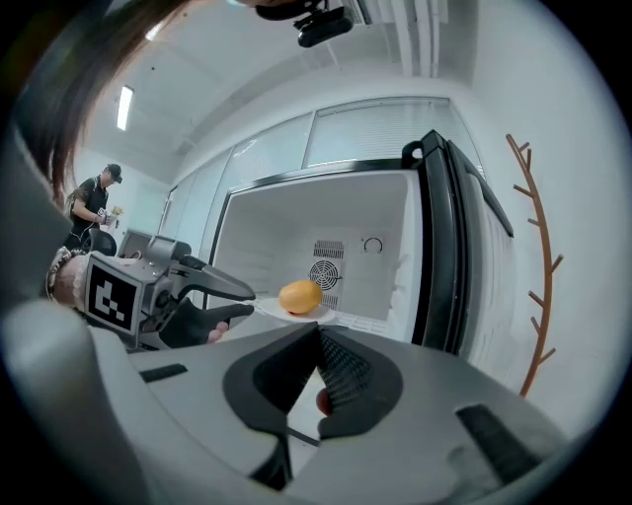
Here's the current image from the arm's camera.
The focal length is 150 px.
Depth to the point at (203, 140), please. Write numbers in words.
two hundred twenty-two centimetres
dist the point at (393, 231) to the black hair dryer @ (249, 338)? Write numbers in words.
black hair dryer not found
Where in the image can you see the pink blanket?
not visible
